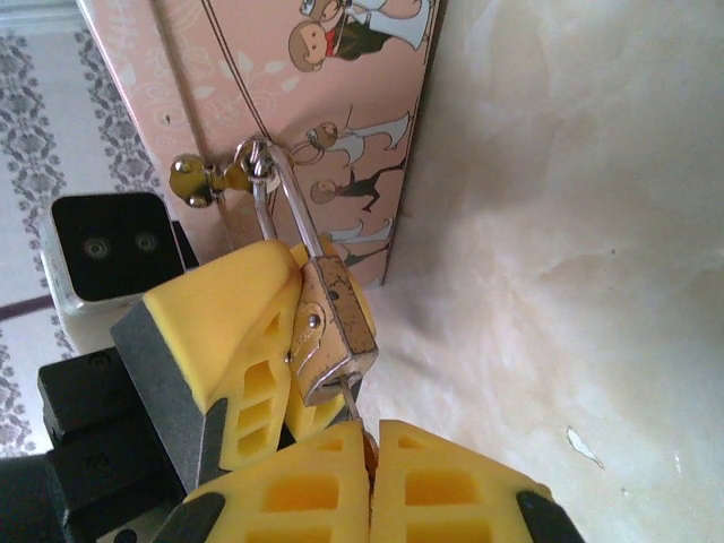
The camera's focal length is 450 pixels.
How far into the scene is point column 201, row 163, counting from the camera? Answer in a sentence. It's about 12.2cm away.
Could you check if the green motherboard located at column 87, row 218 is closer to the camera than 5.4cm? I can't find the green motherboard in this picture.
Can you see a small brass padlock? yes
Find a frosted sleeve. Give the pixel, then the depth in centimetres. I can't see the frosted sleeve here.
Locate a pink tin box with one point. column 273, row 79
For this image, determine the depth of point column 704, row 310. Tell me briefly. 7.4cm.
